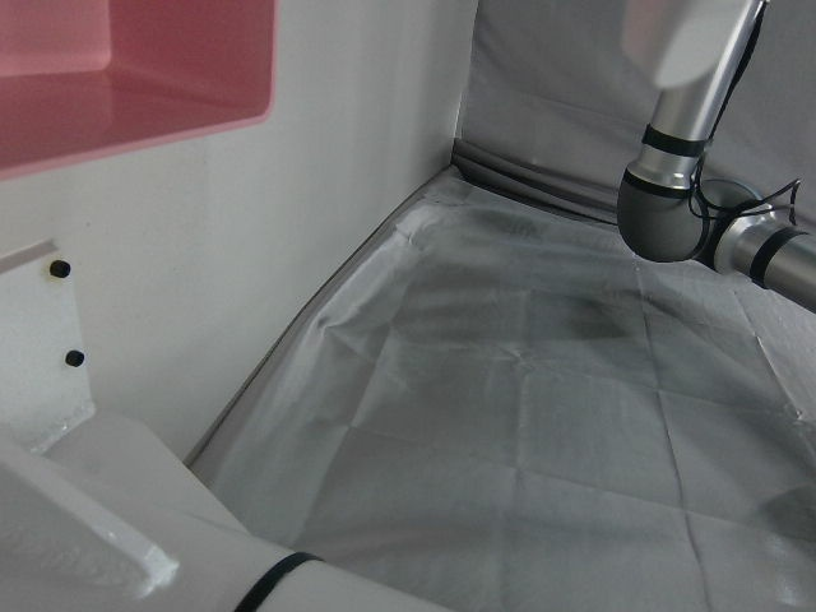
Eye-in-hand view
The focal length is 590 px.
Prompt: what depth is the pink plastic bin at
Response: 31.3cm

